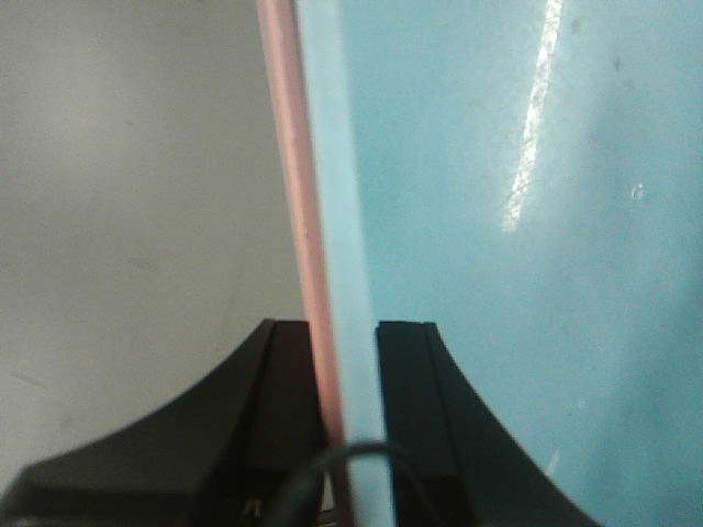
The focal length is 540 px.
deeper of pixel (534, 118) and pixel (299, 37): Pixel (534, 118)
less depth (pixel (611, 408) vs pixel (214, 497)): Pixel (214, 497)
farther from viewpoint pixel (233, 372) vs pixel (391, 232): Pixel (391, 232)
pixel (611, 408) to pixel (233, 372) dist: 18 centimetres
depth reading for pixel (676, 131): 21 centimetres
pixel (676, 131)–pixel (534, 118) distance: 6 centimetres
